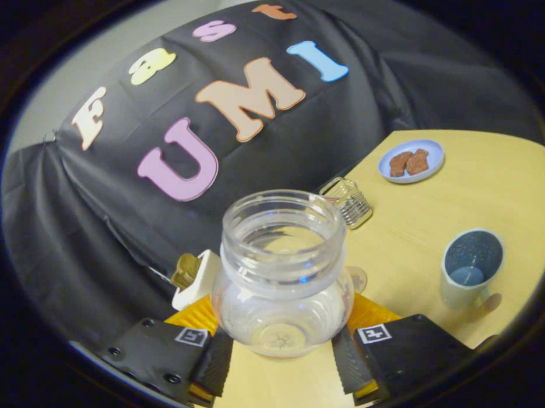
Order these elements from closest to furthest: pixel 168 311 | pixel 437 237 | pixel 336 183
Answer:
pixel 437 237 < pixel 336 183 < pixel 168 311

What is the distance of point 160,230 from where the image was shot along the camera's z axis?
0.672 meters

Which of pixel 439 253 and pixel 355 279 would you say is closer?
pixel 439 253

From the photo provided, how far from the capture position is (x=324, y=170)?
2.381ft

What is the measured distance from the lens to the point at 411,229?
0.285 metres

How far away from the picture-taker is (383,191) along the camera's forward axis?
0.441 metres

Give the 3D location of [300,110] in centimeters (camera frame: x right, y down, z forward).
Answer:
(10.0, -41.4, 64.7)

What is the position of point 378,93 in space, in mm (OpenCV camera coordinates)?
(472, -595, 640)

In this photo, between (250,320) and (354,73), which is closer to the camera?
(250,320)

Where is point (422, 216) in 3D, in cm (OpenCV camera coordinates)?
(28.7, 2.6, 28.3)

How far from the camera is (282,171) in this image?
704mm

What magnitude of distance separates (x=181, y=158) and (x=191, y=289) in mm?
518

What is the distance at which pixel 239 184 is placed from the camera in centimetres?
69.0

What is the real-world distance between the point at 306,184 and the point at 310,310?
68.4 cm

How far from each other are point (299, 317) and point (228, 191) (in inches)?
25.66

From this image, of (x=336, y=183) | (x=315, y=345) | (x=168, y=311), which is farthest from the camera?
(x=168, y=311)

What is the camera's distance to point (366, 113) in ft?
2.190

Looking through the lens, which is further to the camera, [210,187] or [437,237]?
[210,187]

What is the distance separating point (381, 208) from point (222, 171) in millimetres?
533

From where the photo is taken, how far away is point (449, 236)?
20.8cm

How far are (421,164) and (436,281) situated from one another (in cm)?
35.2

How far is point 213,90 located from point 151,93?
0.267 m

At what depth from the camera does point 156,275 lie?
663mm
